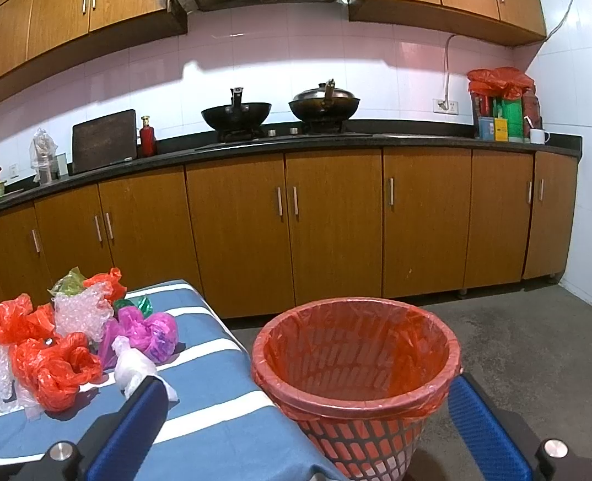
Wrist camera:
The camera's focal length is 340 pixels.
Calculate the distance from pixel (288, 210) to pixel (143, 46).
Options: 2.0 meters | 0.9 meters | 0.6 meters | 1.3 meters
=> 1.3 meters
what is distance of pixel (23, 274) to the camera
Options: 2.1 meters | 1.3 meters
=> 1.3 meters
For this image, determine the depth of pixel (480, 187).
Options: 0.7 meters | 1.3 meters | 0.4 meters
=> 1.3 meters
Between pixel (378, 434) and pixel (288, 210), which is further from where the shot was taken?
Options: pixel (288, 210) | pixel (378, 434)
=> pixel (288, 210)
Depth check: is pixel (143, 46) in front of pixel (326, 96) from the camera's point of view?
Options: No | Yes
=> No
Along the viewing direction, how far away is pixel (538, 47)?
Options: 0.5 meters | 0.8 meters | 0.3 meters | 1.4 meters
=> 1.4 meters
